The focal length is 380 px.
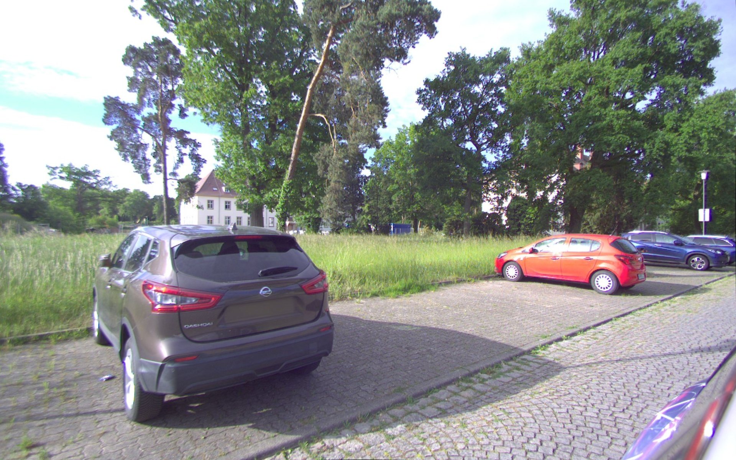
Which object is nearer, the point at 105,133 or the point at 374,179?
the point at 105,133

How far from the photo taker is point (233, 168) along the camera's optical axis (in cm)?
2943

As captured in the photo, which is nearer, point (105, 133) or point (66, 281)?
point (66, 281)

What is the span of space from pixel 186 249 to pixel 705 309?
931 centimetres

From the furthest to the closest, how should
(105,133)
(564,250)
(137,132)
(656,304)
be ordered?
1. (137,132)
2. (105,133)
3. (564,250)
4. (656,304)

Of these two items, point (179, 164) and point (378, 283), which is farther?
point (179, 164)

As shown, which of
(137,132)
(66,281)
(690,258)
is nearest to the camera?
(66,281)

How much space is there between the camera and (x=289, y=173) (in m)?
28.1

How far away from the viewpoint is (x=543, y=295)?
29.7ft

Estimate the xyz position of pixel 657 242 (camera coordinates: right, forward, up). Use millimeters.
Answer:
(13293, 17202, -736)

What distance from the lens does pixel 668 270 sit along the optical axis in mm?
15137

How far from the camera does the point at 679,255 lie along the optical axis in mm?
16559

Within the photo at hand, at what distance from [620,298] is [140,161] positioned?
45669 millimetres

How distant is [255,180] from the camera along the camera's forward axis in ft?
99.6

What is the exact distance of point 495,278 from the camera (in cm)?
1179

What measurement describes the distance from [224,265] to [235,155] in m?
27.6

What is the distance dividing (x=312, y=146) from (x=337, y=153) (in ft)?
13.9

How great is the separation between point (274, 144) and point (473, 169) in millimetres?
15773

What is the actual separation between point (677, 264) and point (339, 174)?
19081mm

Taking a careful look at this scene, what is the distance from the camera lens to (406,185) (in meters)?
60.3

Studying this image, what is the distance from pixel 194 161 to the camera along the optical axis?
42.7 meters

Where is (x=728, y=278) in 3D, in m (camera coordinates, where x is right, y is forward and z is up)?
(12.51, 13.02, -1.73)

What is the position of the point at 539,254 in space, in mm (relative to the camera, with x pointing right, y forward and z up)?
(5092, 10962, -797)
